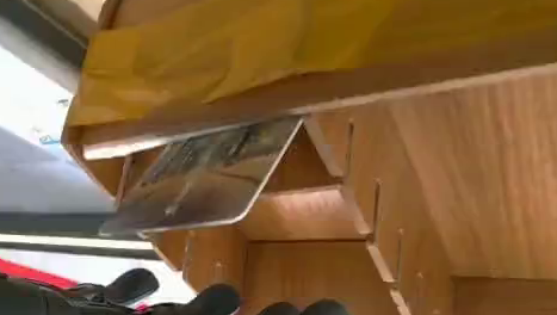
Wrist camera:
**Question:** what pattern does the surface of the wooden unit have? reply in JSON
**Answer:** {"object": "wooden unit", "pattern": "wood grain"}

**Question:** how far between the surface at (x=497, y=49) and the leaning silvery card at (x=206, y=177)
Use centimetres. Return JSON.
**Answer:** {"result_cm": 6.9}

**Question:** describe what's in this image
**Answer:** A close, tilted view of a wooden shelf unit with compartments and yellowish-brown tape along one edge, a shiny card-like piece sticking out of it, and dark rounded gripper fingertips along the bottom.

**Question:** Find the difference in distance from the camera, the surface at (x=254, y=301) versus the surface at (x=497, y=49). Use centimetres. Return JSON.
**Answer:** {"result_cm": 15.0}

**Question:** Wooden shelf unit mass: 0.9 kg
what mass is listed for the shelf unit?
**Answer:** The shelf unit's mass is listed as 0.9 kg.

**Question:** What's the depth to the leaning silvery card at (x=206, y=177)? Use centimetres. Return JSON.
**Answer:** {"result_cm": 12.9}

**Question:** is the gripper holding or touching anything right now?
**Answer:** Nothing that can be seen

